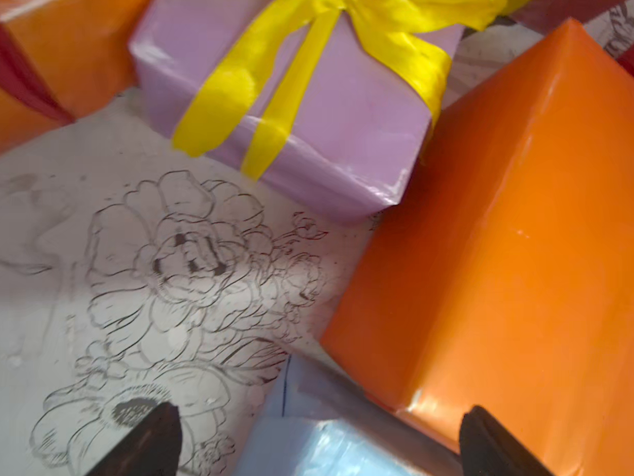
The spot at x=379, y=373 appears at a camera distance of 14 cm.
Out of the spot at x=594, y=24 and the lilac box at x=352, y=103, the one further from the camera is the spot at x=594, y=24.
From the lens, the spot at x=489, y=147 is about 15 cm away.
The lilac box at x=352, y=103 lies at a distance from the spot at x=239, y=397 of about 17 cm.
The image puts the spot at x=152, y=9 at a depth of 14 cm.
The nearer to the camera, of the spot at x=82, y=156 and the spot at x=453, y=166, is the spot at x=453, y=166.
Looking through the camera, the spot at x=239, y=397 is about 21 cm away.
